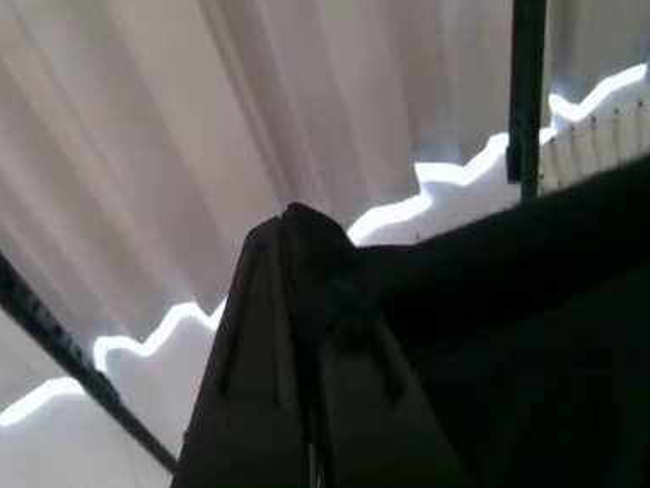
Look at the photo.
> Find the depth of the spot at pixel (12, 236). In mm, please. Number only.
1007
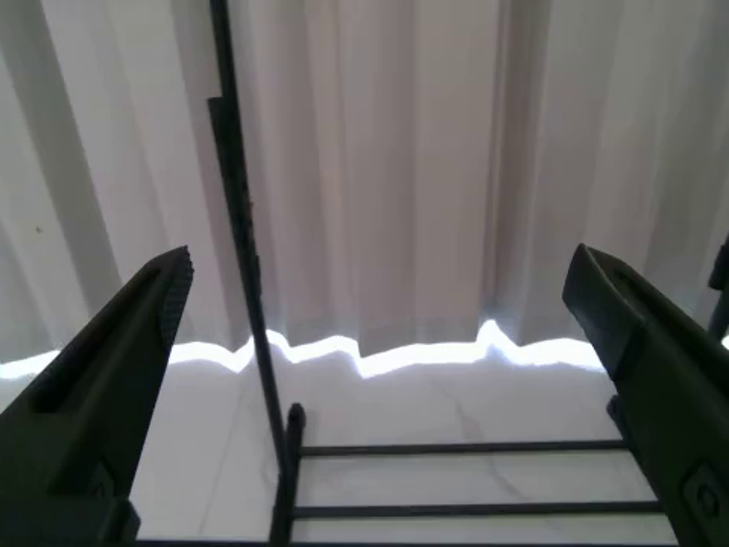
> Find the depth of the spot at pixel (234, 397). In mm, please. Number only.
1163
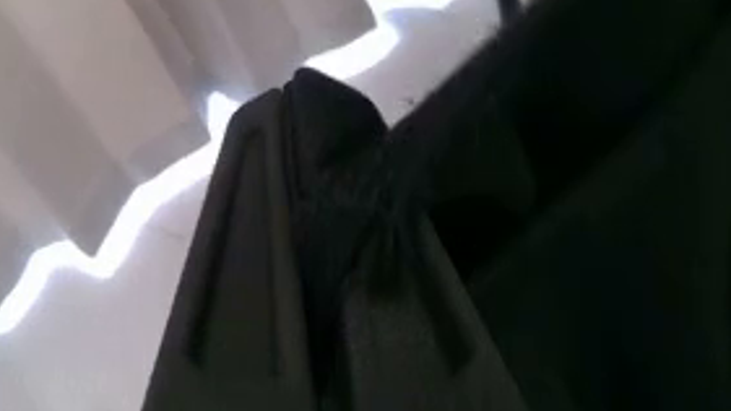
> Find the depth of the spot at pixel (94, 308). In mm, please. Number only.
1337
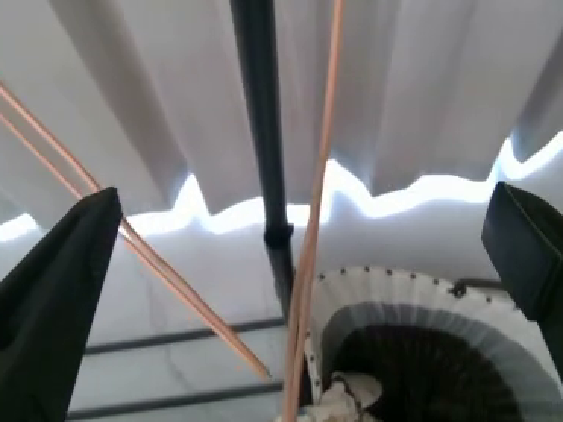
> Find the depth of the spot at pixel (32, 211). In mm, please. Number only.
1164
